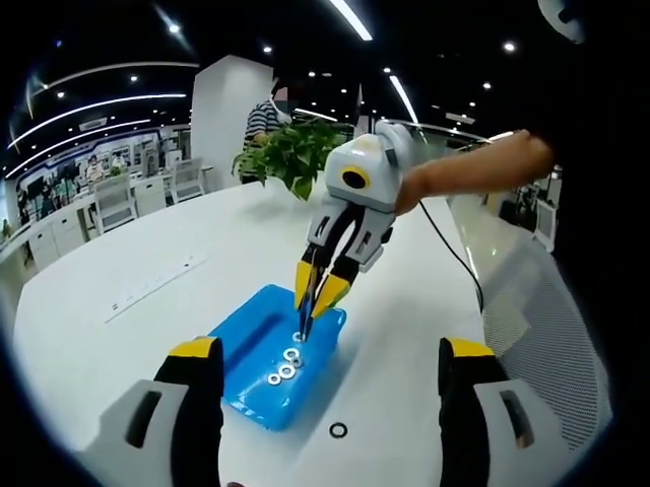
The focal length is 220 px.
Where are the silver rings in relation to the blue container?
The silver rings are inside the blue container.
In this picture, how far from the camera is the washers @ (286,366) (mm)? Roughly is fine. Digits only.
224
Tell me the distance from the viewpoint to the spot at (424,235). I need it in mm. Roughly is fine. Digits only.
640
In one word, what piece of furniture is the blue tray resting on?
Table
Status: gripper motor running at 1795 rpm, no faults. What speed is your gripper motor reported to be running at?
Your status says the gripper motor is running at 1795 rpm.
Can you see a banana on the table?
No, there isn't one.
Would you say the spot at (334,421) is behind the spot at (397,98), depth-wise, from the camera's view?
Nope
